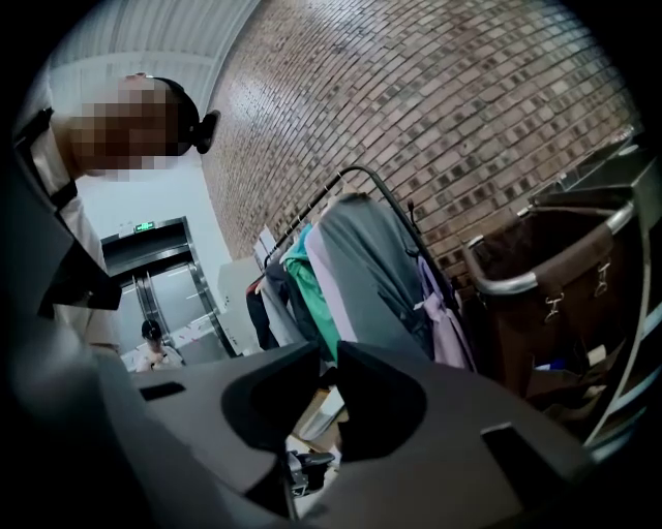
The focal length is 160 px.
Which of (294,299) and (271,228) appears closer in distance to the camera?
(294,299)

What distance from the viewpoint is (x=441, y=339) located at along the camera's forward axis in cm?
35.9

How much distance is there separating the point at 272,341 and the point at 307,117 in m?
1.441

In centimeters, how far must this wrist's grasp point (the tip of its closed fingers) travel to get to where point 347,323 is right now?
31.6

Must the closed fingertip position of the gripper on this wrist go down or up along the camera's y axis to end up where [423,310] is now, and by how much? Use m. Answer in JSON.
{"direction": "down", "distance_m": 0.082}

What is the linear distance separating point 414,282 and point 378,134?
675mm

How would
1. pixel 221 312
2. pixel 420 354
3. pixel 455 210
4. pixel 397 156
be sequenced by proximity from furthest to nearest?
pixel 221 312 → pixel 397 156 → pixel 455 210 → pixel 420 354

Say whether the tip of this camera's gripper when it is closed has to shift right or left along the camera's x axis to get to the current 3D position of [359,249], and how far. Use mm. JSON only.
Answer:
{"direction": "right", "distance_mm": 87}

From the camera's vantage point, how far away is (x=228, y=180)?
171.9cm

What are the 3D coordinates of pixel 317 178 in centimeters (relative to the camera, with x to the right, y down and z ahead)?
(-8.8, -51.1, 88.2)

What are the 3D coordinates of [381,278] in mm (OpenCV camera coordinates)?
(142, 47, 433)

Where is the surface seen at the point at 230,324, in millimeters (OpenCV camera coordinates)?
(-1082, 673, 1433)

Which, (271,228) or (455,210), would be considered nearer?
(455,210)

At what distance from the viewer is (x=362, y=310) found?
37.0cm

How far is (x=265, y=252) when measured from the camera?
1549 mm

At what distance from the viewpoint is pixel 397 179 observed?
620mm

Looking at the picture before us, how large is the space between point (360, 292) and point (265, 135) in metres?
1.474

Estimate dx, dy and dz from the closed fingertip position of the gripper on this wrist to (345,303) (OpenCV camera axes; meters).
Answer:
(0.043, 0.049, 0.271)

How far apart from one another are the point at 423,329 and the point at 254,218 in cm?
165.2

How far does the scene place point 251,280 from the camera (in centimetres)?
169.1

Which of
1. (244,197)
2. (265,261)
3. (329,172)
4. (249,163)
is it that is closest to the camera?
(329,172)

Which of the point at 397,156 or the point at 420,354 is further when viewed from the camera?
the point at 397,156

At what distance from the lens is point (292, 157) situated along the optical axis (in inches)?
37.37

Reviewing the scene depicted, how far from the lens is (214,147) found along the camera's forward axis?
1829 mm

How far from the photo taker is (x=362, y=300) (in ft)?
1.215

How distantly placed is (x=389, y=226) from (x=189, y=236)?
310.1 centimetres

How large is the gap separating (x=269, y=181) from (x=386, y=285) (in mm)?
1248
